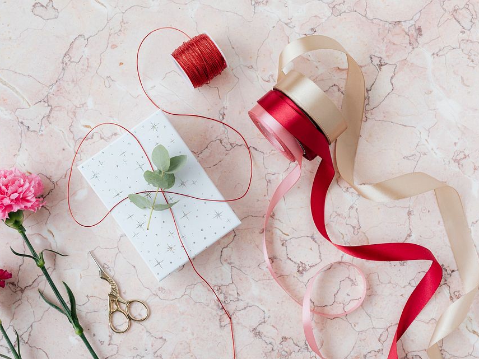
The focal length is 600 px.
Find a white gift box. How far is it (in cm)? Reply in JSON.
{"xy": [187, 211], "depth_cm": 59.3}
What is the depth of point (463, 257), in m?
0.612
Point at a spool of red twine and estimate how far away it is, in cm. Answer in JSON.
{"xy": [200, 60], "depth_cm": 59.3}
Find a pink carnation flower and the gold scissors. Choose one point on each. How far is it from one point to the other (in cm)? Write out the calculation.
Pink carnation flower: pixel (4, 197), depth ~ 57.5 cm
Gold scissors: pixel (119, 301), depth ~ 62.5 cm
Gap across the image ~ 15.0 cm
Depth gap = 62.5 - 57.5 = 5.0 cm
Straight-line distance = sqrt(gap across the image**2 + depth gap**2) = sqrt(15.0**2 + 5.0**2) = 15.8 cm
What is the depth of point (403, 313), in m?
0.607
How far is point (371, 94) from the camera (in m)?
0.626
